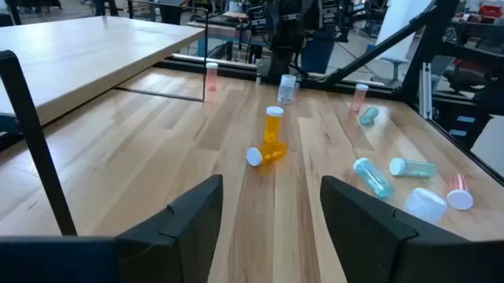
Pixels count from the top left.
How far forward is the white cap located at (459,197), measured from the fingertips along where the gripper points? about 196 mm
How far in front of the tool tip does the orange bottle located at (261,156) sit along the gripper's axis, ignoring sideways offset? about 246 mm
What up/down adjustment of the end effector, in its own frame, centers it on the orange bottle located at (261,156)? 88 mm down
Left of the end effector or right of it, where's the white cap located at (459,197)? right
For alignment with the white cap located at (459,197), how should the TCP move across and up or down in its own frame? 263 mm right, 127 mm down
